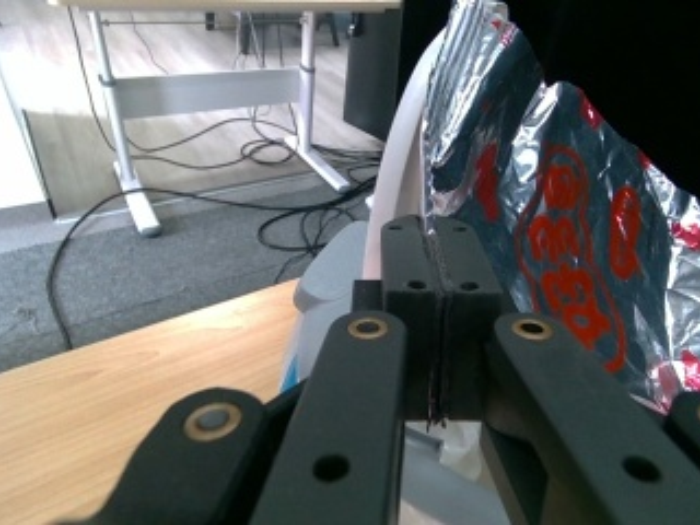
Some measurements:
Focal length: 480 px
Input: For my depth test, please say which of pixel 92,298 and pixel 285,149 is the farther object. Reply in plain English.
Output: For pixel 92,298 versus pixel 285,149, the deeper object is pixel 285,149.
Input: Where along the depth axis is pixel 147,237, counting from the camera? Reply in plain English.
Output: Relative to the camera, pixel 147,237 sits at a depth of 167 centimetres.
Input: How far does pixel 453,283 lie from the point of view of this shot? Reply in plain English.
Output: The depth at pixel 453,283 is 9 centimetres.
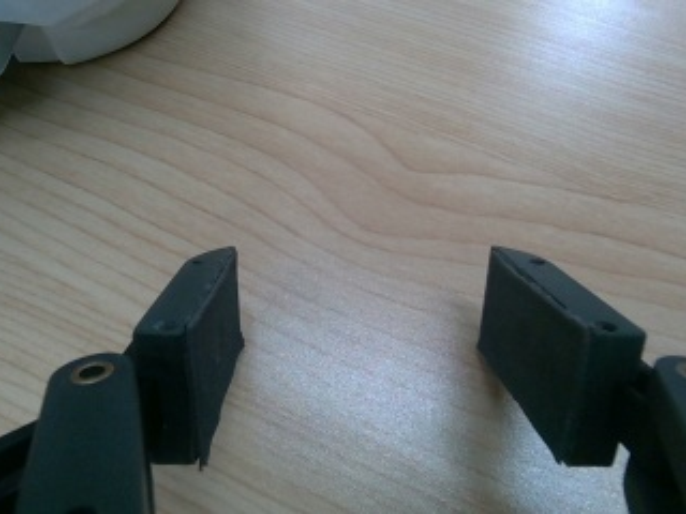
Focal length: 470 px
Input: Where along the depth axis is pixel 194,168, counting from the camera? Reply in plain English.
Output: Relative to the camera, pixel 194,168 sits at a depth of 14 centimetres.
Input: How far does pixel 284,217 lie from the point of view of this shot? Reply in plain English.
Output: The depth at pixel 284,217 is 13 centimetres.
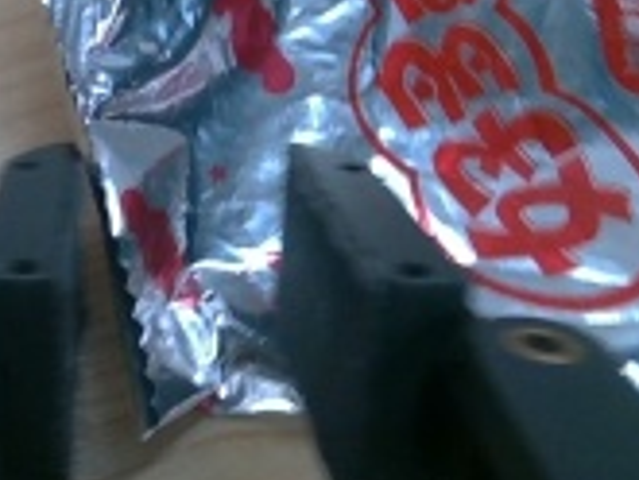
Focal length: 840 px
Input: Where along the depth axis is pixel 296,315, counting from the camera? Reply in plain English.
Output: Relative to the camera, pixel 296,315 sits at a depth of 9 centimetres.
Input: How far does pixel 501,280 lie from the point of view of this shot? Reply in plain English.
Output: The depth at pixel 501,280 is 13 centimetres.
